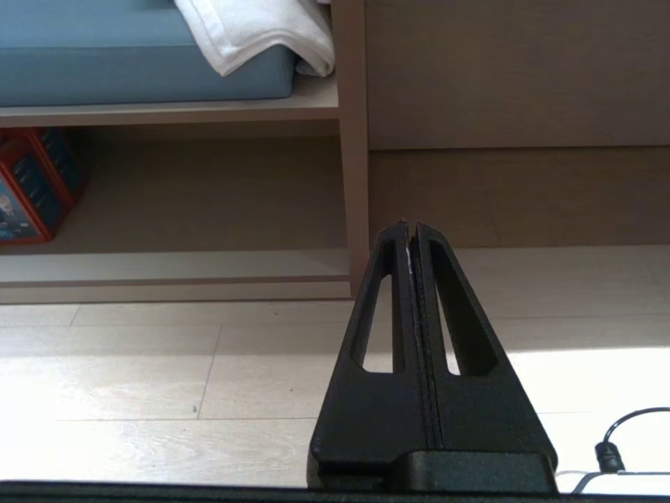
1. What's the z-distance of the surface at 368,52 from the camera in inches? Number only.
43.0
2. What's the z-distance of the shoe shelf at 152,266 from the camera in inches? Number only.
36.8
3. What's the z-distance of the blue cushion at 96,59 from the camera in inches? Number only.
25.0
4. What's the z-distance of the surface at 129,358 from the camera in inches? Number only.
34.5
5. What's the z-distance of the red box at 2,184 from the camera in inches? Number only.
35.4
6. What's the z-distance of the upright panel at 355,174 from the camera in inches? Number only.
28.1
